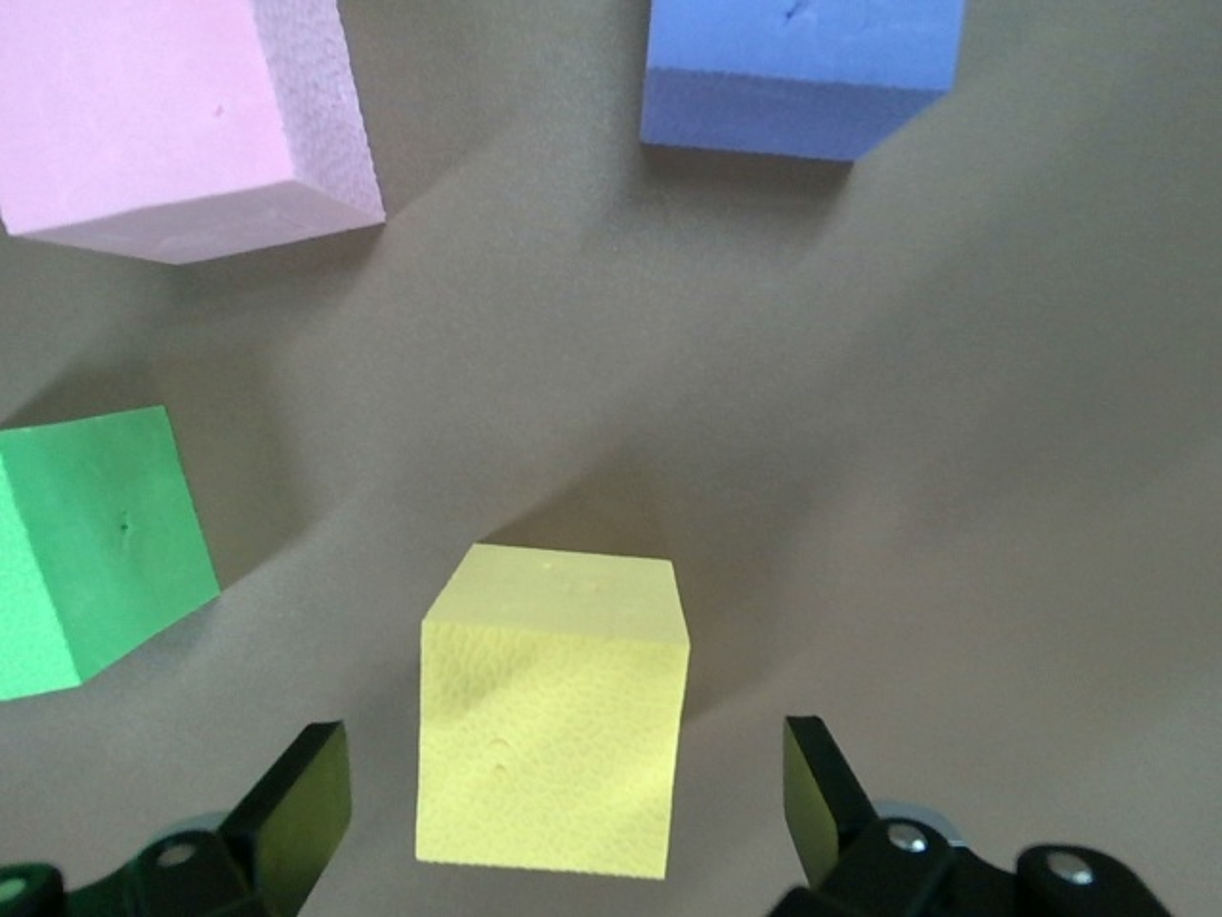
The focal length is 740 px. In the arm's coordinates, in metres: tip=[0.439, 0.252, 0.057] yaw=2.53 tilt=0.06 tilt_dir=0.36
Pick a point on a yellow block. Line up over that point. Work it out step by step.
Yellow block: pixel (554, 650)
Spot straight below the gripper: (567, 729)
Gap right in the picture ≈ -0.002 m
Gap up in the picture ≈ 0.019 m
Picture right, in the arm's axes = (cos(yaw), sin(yaw)) = (cos(2.53), sin(2.53)) = (-0.819, 0.574)
Picture up, in the arm's axes = (-sin(yaw), cos(yaw)) = (-0.574, -0.819)
Move = gap right * picture right + gap up * picture up = -0.002 * (-0.819, 0.574) + 0.019 * (-0.574, -0.819) = (-0.009, -0.017) m
Target = tip + move = (0.439, 0.252) + (-0.009, -0.017) = (0.430, 0.235) m
Distance to move = sqrt((-0.009)^2 + (-0.017)^2) = 0.019 m
Lined up to begin with (within 0.02 m)? 0.019 < 0.02, so yes
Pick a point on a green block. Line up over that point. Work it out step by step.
Green block: pixel (104, 553)
Spot straight below the gripper: (567, 729)
Gap right in the picture ≈ -0.117 m
Gap up in the picture ≈ 0.036 m
Picture right, in the arm's axes = (cos(yaw), sin(yaw)) = (cos(2.53), sin(2.53)) = (-0.819, 0.574)
Picture up, in the arm's axes = (-sin(yaw), cos(yaw)) = (-0.574, -0.819)
Move = gap right * picture right + gap up * picture up = -0.117 * (-0.819, 0.574) + 0.036 * (-0.574, -0.819) = (0.075, -0.097) m
Target = tip + move = (0.439, 0.252) + (0.075, -0.097) = (0.514, 0.155) m
Distance to move = sqrt(0.075^2 + (-0.097)^2) = 0.123 m
Lined up to begin with (within 0.02 m)? 0.123 >= 0.02, so no
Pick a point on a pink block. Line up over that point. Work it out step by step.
Pink block: pixel (176, 132)
Spot straight below the gripper: (567, 729)
Gap right in the picture ≈ -0.074 m
Gap up in the picture ≈ 0.129 m
Picture right, in the arm's axes = (cos(yaw), sin(yaw)) = (cos(2.53), sin(2.53)) = (-0.819, 0.574)
Picture up, in the arm's axes = (-sin(yaw), cos(yaw)) = (-0.574, -0.819)
Move = gap right * picture right + gap up * picture up = -0.074 * (-0.819, 0.574) + 0.129 * (-0.574, -0.819) = (-0.013, -0.148) m
Target = tip + move = (0.439, 0.252) + (-0.013, -0.148) = (0.426, 0.104) m
Distance to move = sqrt((-0.013)^2 + (-0.148)^2) = 0.149 m
Lined up to begin with (within 0.02 m)? 0.149 >= 0.02, so no
